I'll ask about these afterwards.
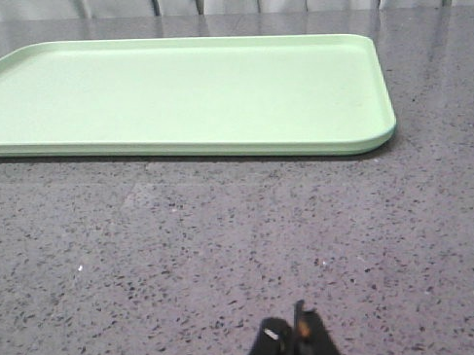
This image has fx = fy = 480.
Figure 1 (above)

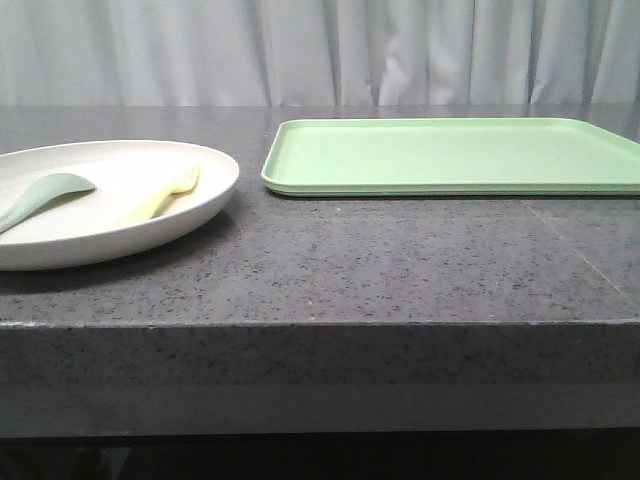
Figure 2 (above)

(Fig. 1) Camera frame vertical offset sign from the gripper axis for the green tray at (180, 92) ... Up
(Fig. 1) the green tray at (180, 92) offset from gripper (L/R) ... 93 millimetres left
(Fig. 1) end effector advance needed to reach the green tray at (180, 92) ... 324 millimetres
